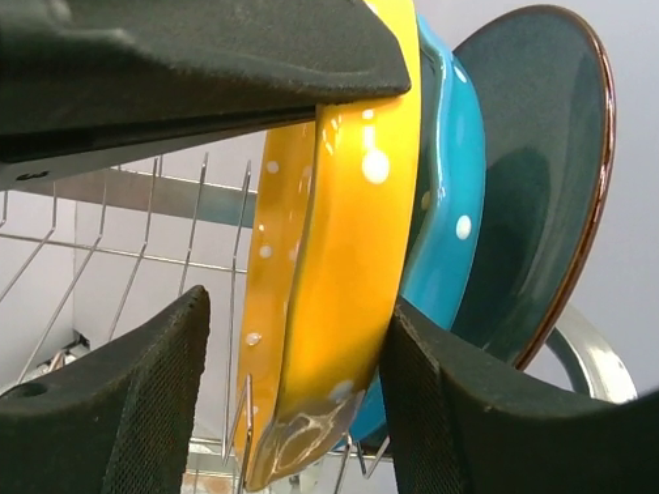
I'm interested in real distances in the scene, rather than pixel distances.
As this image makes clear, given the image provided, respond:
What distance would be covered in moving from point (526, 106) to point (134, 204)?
25.9 centimetres

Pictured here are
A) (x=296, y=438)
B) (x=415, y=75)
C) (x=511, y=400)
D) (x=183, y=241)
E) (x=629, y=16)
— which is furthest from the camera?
(x=183, y=241)

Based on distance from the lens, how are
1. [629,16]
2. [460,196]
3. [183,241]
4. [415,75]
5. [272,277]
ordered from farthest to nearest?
[183,241] > [629,16] > [272,277] > [460,196] > [415,75]

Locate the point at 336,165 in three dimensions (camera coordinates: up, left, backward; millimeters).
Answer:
(15, -1, -97)

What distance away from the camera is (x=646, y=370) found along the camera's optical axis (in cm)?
41.9

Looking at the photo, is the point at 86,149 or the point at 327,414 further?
the point at 327,414

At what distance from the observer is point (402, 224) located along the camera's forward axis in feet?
0.346

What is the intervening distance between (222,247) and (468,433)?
0.513 meters

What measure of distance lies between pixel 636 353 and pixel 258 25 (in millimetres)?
439

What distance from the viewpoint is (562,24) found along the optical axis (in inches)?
7.78

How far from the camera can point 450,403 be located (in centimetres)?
7.8

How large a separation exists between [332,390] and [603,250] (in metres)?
0.360

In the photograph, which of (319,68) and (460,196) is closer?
(319,68)

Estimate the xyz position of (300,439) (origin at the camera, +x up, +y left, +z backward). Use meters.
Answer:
(-0.047, 0.007, -0.125)

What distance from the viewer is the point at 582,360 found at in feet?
0.594

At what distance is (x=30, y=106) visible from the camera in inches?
1.94

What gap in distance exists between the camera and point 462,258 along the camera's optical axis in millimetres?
164

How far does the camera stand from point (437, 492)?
0.085m

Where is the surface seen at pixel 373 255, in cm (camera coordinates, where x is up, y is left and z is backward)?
(-0.2, -0.9, -10.5)

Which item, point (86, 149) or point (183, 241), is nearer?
point (86, 149)

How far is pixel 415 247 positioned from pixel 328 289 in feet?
0.207

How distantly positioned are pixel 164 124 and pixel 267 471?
9.3 centimetres

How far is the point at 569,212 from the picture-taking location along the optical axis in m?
0.161
